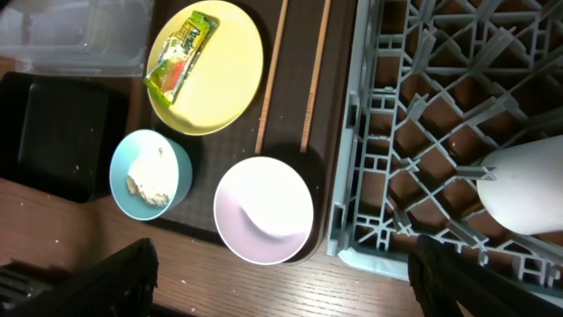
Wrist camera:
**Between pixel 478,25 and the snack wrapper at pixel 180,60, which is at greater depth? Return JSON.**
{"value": "snack wrapper at pixel 180,60"}

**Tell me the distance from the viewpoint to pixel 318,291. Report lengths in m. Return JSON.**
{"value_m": 0.344}

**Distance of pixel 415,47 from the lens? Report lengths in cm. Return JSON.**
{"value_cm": 30.7}

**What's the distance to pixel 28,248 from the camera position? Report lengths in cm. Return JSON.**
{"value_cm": 52.2}

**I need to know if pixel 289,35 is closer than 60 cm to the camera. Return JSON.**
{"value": true}

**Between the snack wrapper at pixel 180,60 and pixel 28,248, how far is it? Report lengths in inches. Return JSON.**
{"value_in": 18.1}

